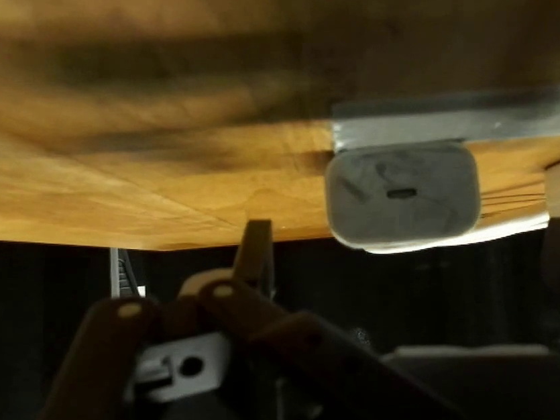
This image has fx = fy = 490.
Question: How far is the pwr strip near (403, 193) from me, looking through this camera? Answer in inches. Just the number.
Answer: 5.1

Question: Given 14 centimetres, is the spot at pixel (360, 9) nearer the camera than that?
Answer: yes

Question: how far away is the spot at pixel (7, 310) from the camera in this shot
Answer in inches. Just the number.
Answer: 21.2

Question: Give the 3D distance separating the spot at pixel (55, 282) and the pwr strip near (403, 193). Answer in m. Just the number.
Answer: 0.560

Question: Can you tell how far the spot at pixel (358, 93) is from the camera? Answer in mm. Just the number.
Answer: 93

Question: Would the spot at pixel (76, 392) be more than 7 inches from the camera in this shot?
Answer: no

